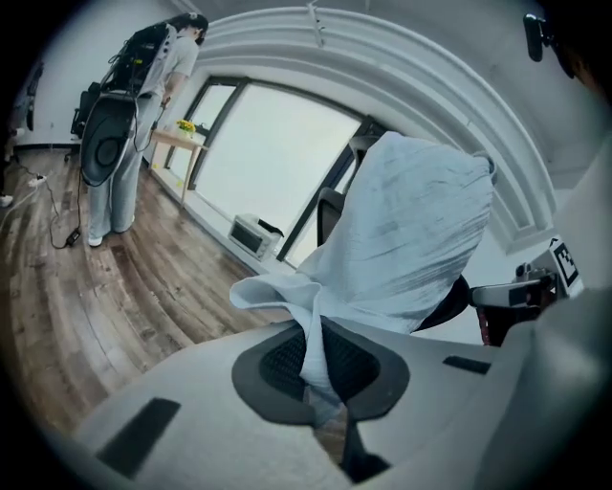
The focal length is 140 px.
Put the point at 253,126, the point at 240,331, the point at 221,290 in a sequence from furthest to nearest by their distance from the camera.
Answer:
the point at 253,126
the point at 221,290
the point at 240,331

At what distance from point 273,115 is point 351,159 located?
0.987 m

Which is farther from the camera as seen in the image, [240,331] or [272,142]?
[272,142]

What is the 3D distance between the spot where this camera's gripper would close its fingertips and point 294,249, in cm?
138.6

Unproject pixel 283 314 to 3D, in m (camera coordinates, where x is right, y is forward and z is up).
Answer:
(-0.206, 1.034, -0.533)

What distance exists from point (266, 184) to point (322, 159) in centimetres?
61.8

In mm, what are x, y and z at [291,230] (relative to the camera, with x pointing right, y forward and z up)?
(-187, 1385, 144)

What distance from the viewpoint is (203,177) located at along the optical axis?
154.0 cm

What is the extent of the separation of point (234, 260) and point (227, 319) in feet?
1.958

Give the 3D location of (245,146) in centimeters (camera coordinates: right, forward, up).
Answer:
(-72.9, 135.4, 109.9)

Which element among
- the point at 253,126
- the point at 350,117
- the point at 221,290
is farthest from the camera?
the point at 253,126

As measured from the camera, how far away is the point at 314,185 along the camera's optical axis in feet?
4.284

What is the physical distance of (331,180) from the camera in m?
1.208

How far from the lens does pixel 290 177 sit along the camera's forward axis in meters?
1.334

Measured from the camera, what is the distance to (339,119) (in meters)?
1.124

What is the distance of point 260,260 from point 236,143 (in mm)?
1389

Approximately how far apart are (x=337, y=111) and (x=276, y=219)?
1.263 meters

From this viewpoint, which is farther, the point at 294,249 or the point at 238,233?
the point at 294,249

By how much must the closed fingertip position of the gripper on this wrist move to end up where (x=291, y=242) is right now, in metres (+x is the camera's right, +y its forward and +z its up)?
(-0.196, 1.291, 0.076)

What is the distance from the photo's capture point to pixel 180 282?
714 millimetres

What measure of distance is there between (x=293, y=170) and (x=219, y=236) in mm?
969

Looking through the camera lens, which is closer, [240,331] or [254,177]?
[240,331]

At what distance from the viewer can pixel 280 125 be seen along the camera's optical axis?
48.80 inches

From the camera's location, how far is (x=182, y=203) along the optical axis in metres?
1.280

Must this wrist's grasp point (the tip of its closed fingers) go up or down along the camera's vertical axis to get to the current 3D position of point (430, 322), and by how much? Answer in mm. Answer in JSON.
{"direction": "down", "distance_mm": 113}

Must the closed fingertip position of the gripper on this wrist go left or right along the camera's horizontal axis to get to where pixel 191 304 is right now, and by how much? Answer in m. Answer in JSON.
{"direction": "left", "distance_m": 0.697}

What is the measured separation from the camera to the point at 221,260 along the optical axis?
1.111 meters
